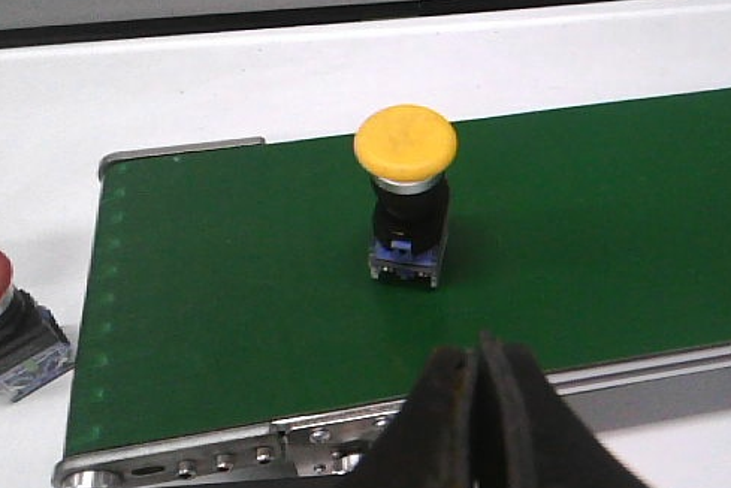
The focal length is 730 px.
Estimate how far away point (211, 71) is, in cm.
49.8
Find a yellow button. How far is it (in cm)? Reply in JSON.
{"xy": [404, 142], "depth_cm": 25.8}
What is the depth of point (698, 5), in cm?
56.3
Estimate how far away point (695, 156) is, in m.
0.371
